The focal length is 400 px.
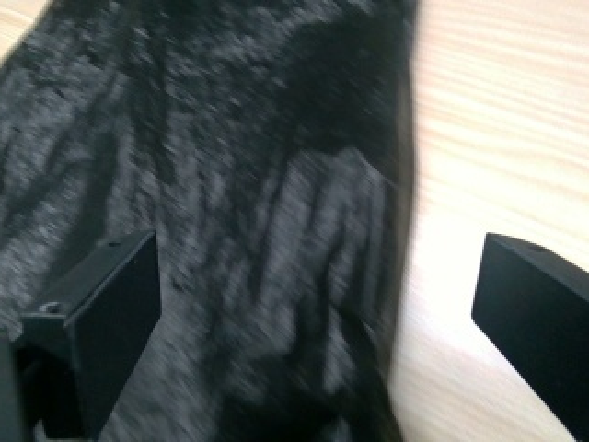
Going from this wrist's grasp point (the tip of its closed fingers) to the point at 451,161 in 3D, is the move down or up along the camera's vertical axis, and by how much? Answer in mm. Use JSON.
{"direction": "up", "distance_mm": 34}

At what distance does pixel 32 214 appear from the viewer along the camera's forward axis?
0.520 feet

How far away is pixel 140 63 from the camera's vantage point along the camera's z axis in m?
0.21

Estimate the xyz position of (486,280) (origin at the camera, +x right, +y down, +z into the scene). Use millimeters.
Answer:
(46, 14, 97)

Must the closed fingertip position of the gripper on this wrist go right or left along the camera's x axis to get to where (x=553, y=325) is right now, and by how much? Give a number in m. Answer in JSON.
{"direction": "right", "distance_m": 0.045}

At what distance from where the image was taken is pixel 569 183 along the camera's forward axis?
7.02 inches

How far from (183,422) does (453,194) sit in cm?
14.0

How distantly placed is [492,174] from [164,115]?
6.04 inches

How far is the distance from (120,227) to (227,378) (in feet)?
0.24

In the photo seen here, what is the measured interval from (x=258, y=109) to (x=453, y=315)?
0.413ft

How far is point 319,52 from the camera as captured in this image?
0.707 feet

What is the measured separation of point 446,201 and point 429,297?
0.147 ft

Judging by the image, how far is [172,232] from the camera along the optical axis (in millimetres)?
161

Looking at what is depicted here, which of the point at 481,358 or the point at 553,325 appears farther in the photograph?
the point at 481,358

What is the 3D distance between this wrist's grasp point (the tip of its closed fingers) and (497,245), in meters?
0.05

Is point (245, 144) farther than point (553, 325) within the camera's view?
Yes

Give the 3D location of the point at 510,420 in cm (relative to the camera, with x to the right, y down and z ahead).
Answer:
(7.1, 6.6, 13.3)

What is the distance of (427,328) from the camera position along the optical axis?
14.9 centimetres

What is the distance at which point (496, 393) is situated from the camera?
138 mm

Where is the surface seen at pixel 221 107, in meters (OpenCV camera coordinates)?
(-0.036, -0.055, 0.194)

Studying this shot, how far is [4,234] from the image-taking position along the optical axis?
154 millimetres

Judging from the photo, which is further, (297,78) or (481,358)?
(297,78)

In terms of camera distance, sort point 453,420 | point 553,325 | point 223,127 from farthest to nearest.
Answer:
point 223,127 → point 453,420 → point 553,325

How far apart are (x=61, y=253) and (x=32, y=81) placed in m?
0.10

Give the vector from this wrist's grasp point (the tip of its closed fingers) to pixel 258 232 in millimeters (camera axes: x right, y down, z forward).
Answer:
(-19, -2, 51)

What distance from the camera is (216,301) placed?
15.1 centimetres

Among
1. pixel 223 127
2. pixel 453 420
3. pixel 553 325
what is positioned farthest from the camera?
pixel 223 127
